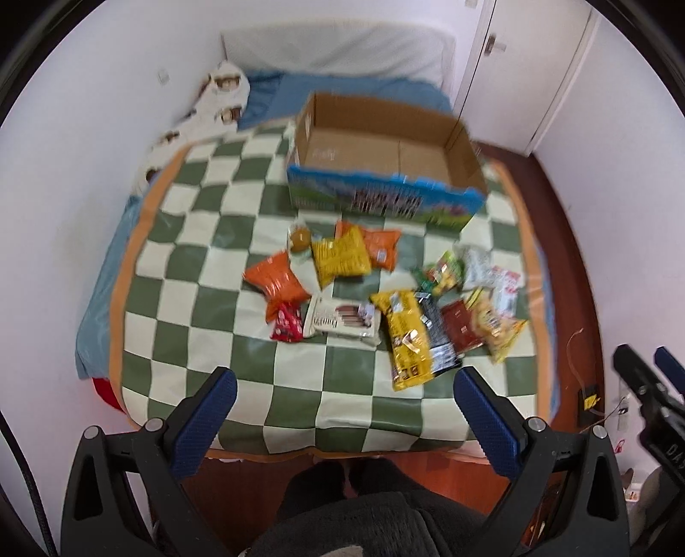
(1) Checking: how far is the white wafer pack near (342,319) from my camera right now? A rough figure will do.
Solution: 16 inches
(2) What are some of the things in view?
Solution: Snack packets, a cardboard box, a checkered cloth, a bed, a door and gripper jaws
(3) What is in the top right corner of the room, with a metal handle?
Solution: A white door
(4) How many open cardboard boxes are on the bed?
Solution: One
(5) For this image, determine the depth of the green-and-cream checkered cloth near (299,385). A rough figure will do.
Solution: 15 inches
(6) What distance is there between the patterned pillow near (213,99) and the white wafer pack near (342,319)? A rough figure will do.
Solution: 56 inches
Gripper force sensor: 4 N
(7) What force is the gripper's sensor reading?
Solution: 4 N
